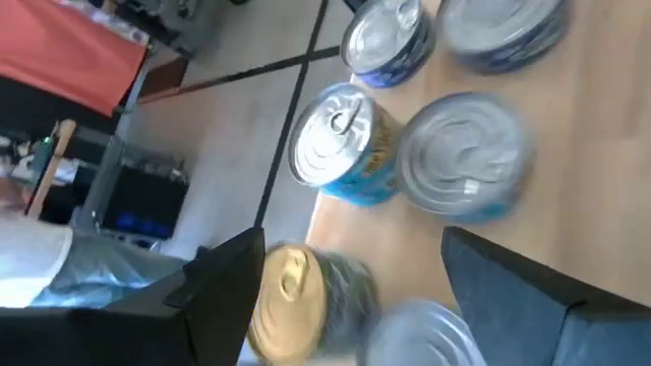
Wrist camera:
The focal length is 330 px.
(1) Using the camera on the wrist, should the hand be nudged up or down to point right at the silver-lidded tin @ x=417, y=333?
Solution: down
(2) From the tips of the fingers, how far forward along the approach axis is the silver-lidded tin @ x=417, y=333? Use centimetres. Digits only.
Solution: 5.4
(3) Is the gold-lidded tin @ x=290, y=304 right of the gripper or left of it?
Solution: left
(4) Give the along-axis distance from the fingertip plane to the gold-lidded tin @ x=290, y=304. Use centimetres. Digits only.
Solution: 8.5
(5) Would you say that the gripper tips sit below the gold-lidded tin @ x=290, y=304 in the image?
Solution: no
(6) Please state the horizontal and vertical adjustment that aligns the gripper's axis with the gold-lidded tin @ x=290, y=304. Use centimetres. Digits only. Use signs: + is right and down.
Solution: (-3.6, 9.5)
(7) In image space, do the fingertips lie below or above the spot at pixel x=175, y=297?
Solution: above
